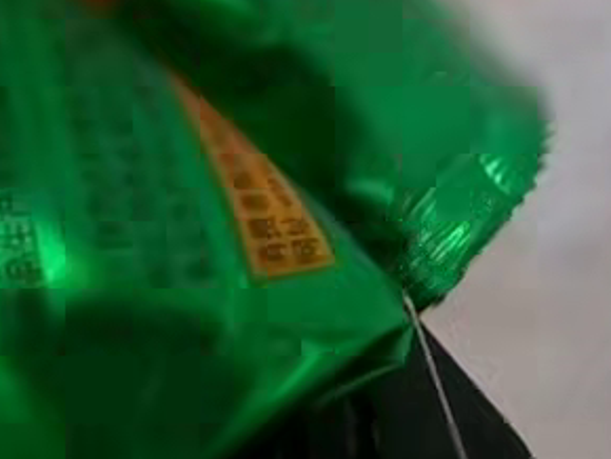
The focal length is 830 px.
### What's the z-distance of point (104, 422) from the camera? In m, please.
Approximately 0.060 metres.

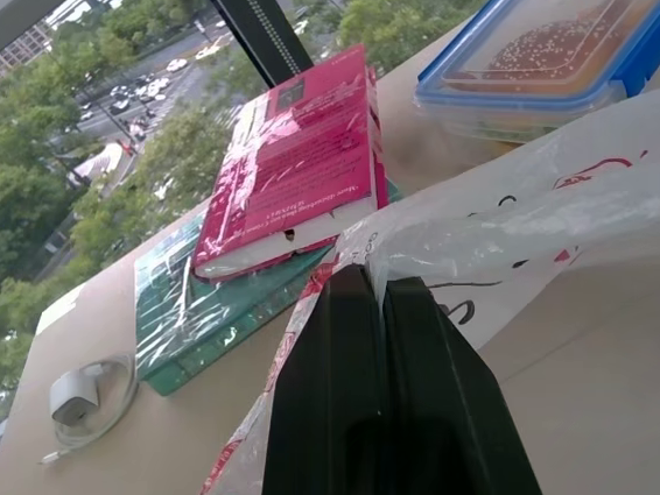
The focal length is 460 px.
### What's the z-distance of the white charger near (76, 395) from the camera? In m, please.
Approximately 0.352 metres.

